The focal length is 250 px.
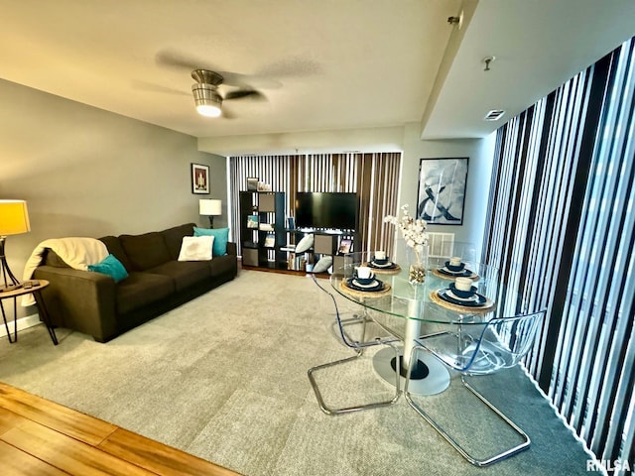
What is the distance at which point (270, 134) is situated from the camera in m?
4.48

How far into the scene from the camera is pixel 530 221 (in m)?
2.35

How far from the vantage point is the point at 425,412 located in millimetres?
1785

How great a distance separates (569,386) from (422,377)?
929 millimetres

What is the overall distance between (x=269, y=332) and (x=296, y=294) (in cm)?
118

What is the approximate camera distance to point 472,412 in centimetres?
180

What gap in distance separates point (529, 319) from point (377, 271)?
1.18 metres

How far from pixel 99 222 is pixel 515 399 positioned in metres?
4.85

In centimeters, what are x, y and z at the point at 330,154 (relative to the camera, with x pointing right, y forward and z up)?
(27, 508, 167)

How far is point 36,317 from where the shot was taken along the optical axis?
9.20 feet

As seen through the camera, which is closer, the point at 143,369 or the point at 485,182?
the point at 143,369

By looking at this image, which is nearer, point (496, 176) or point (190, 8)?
point (190, 8)

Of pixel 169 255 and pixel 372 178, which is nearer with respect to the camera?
pixel 169 255

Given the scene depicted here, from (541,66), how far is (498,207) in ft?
6.32

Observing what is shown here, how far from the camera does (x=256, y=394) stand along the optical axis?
1.90 m

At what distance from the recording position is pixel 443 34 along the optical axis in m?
1.65

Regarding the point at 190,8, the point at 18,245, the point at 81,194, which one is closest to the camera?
the point at 190,8

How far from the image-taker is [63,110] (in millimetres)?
2945

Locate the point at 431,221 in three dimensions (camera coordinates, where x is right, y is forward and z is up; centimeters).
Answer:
(171, 384, 25)

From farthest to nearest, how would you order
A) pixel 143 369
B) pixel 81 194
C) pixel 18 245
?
pixel 81 194 → pixel 18 245 → pixel 143 369

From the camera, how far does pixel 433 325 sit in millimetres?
2924

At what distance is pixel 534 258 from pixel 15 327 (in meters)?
4.92

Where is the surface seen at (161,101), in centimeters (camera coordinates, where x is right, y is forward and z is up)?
(-184, 300, 160)
